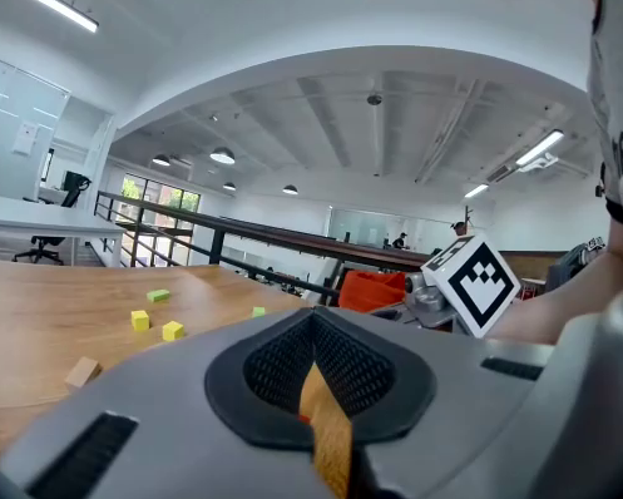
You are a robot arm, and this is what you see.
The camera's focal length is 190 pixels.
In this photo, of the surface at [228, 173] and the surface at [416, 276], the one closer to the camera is the surface at [416, 276].
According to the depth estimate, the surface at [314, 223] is 5.73 m from the camera.
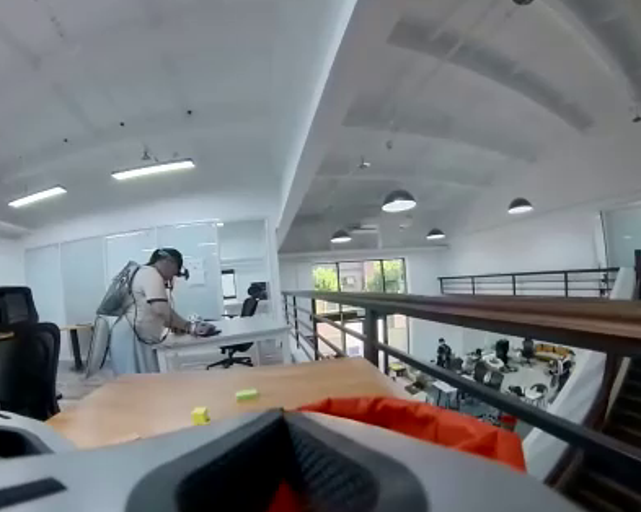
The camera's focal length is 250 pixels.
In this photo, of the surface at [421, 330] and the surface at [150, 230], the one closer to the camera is the surface at [150, 230].
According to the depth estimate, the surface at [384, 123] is 3.51 m from the camera.
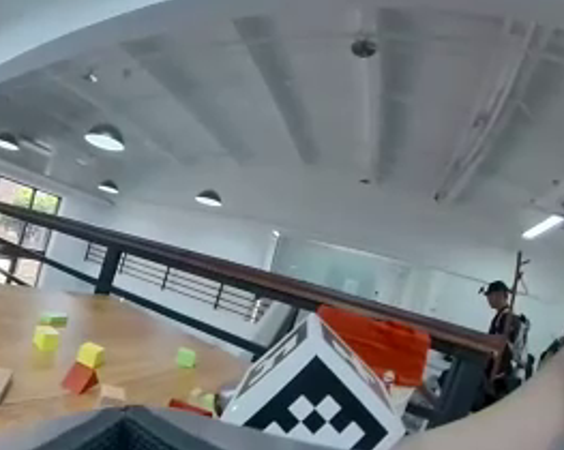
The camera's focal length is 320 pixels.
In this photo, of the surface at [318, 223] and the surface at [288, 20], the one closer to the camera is the surface at [288, 20].
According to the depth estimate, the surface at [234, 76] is 3.92 m from the camera.
